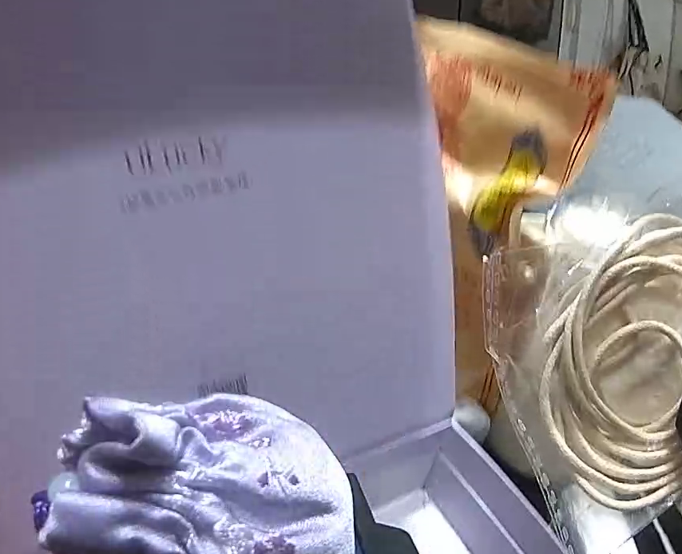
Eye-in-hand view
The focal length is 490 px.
depth at the spot at (x=454, y=460): 228 mm
the spot at (x=128, y=428) distance from viewpoint: 72 mm
closer to camera (the spot at (x=337, y=87) vs the spot at (x=430, y=520)): the spot at (x=337, y=87)
camera depth of the spot at (x=489, y=207): 215 mm
depth to the spot at (x=116, y=203): 143 mm
distance from the spot at (x=430, y=520) to the spot at (x=128, y=428): 211 mm
